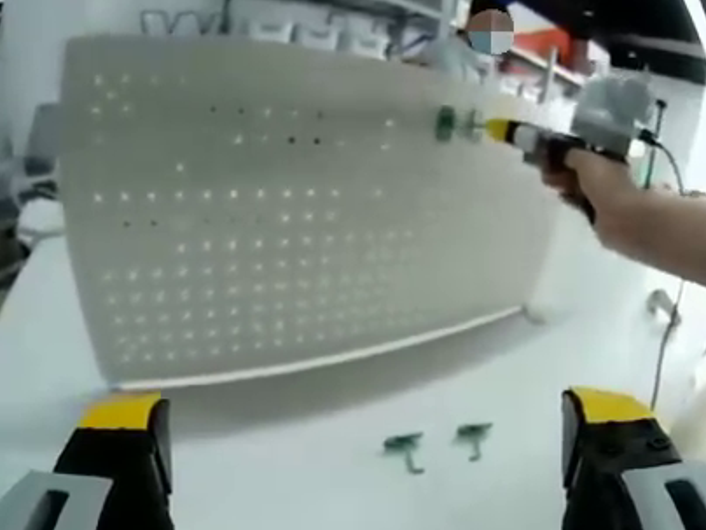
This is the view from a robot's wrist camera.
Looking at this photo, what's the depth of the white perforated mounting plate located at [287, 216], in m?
0.36 m
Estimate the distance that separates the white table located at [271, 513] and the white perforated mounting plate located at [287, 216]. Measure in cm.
29 cm
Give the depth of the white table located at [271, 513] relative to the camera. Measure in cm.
28 cm
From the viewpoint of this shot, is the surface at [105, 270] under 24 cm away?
no
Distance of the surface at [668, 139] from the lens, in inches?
133 in
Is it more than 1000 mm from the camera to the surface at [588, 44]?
yes
